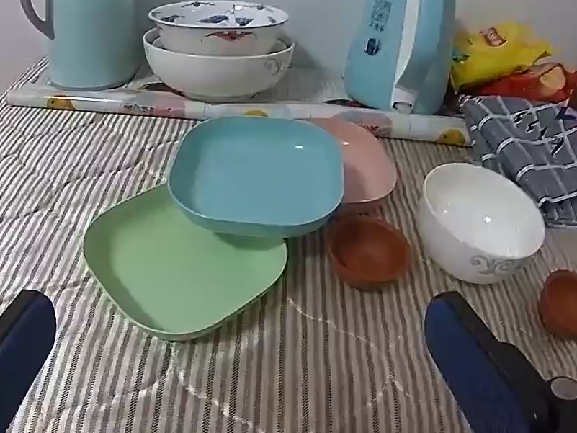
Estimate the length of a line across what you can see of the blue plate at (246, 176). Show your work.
True size ≈ 14.5 cm
Opposite edges: (169, 171), (343, 181)
Size in the image = √((343 − 169)² + (181 − 171)²) = 174 px
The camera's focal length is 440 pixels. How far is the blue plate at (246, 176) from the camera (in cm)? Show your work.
Distance from the camera = focal length × true size ÷ size in the image = 440 × 14.5 ÷ 174 = 36.7 cm
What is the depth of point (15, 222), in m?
0.376
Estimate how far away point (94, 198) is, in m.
0.412
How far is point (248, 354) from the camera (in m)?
0.292
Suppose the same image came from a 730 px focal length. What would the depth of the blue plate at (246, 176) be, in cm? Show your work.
Distance from the camera = focal length × true size ÷ size in the image = 730 × 14.5 ÷ 174 = 60.8 cm
